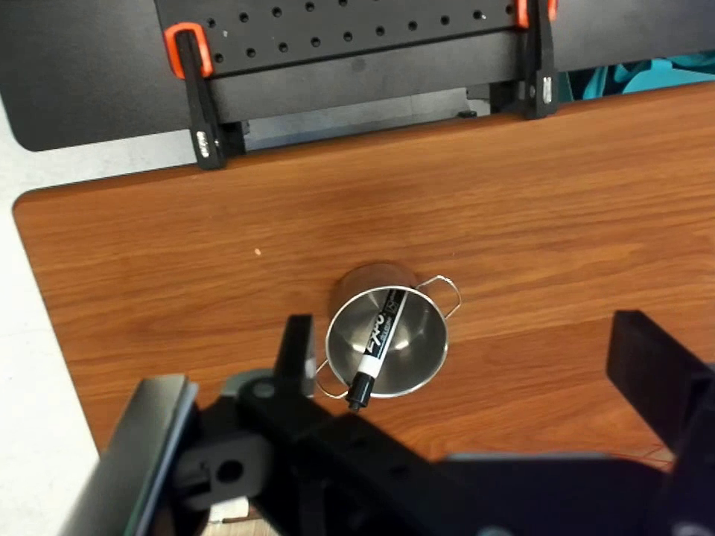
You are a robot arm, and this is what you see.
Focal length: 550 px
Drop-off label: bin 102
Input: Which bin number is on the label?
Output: Bin 102
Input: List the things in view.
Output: In view are a metal pot, a marker, a wooden tabletop, a black perforated panel, two clamps, some teal material and parts of a gripper.
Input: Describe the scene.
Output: A wooden tabletop is seen from above, with a metal pot holding a black and white marker. Dark gripper parts fill the lower edge of the view. Along the top is a black surface with a perforated panel held by clamps with orange pads.
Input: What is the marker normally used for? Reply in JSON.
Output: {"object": "marker", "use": "writing on whiteboards"}
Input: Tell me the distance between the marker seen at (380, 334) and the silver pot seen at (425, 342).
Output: 43 mm.
